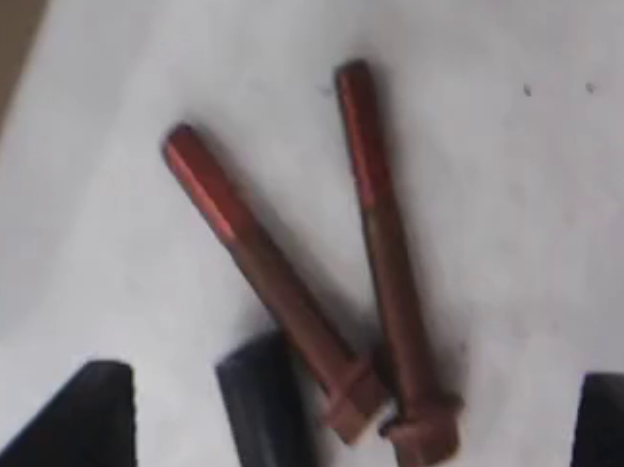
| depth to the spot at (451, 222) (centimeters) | 22 |
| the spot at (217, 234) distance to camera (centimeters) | 23 |
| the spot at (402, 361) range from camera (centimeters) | 22 |
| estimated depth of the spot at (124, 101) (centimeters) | 24 |
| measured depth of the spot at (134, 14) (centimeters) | 23 |
